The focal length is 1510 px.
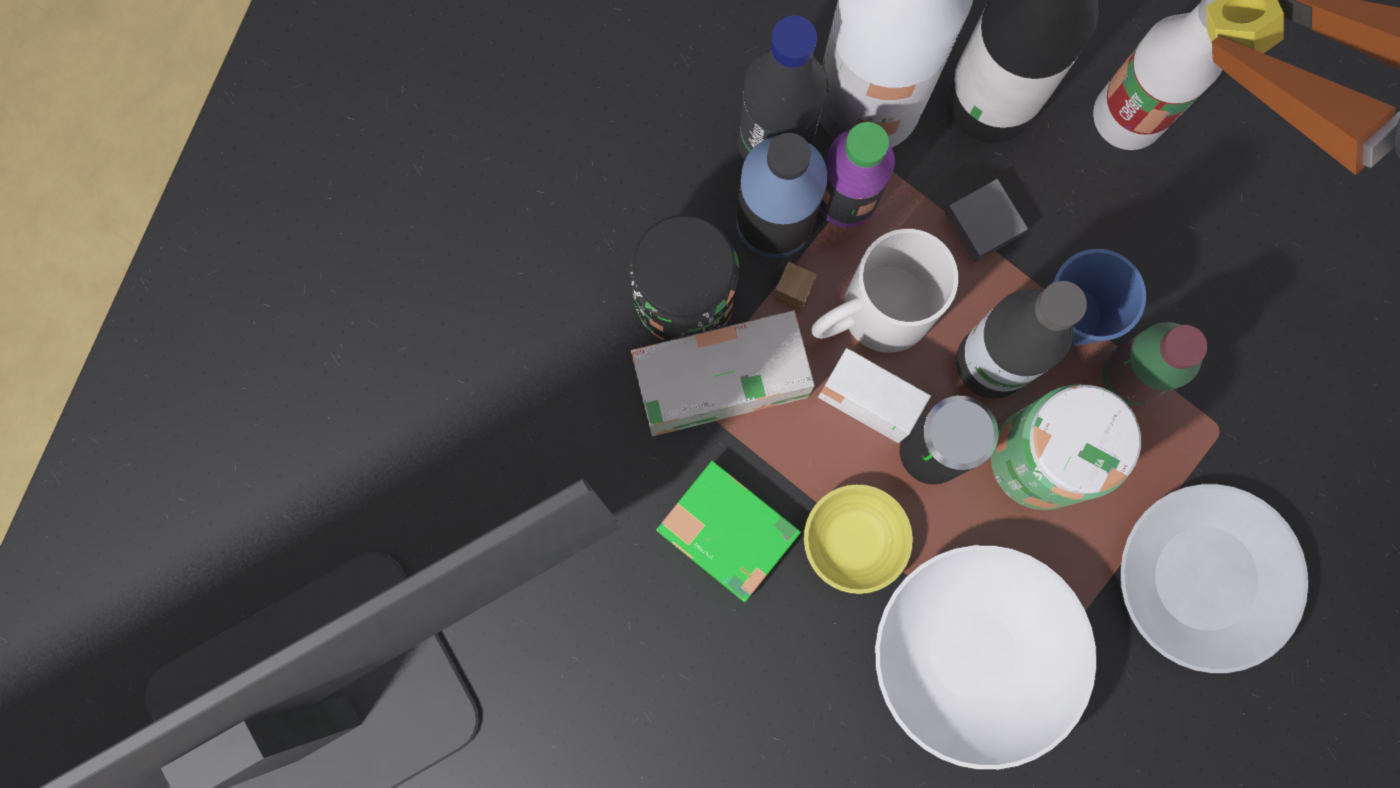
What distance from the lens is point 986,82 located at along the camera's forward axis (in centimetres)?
113.2

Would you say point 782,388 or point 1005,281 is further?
point 1005,281

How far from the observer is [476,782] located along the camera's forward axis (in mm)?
1165

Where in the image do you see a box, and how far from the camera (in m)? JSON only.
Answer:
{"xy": [723, 373], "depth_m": 1.142}

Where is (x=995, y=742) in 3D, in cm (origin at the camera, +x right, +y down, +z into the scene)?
(22.4, 26.4, 114.6)

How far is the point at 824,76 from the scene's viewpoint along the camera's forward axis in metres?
1.10

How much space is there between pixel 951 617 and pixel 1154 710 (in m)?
0.17

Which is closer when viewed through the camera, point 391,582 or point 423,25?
point 391,582

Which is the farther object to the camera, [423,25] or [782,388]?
[423,25]

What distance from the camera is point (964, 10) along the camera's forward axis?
3.302 feet

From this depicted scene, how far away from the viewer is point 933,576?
1.16 m

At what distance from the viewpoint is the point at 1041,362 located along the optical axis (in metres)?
1.06

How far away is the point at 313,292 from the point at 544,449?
0.23 metres

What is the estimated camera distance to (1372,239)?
123.1cm

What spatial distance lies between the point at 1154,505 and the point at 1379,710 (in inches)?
9.32

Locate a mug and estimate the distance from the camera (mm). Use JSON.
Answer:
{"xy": [896, 288], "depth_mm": 1217}

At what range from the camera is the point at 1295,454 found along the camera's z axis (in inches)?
47.46

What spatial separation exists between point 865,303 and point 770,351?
0.276ft

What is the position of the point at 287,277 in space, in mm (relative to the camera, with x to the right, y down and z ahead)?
(-333, -94, 1220)
